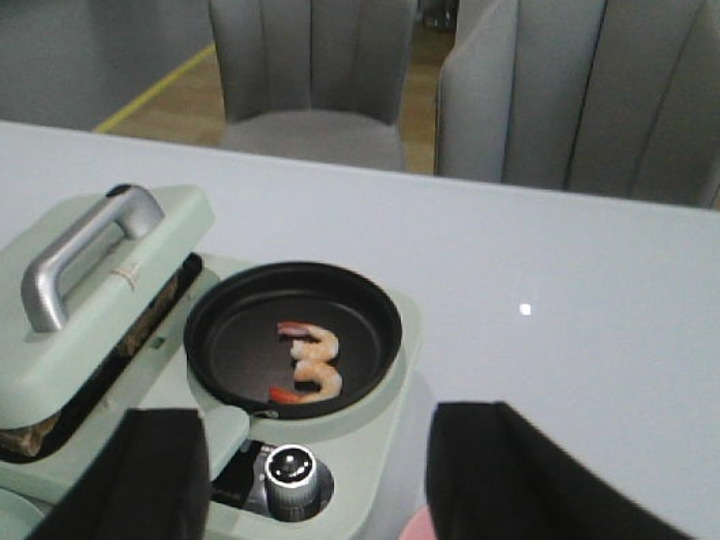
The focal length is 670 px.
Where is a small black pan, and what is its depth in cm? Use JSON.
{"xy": [233, 348], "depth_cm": 51.7}
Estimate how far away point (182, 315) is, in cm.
54.9
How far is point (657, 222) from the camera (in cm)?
75.0
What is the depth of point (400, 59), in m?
1.58
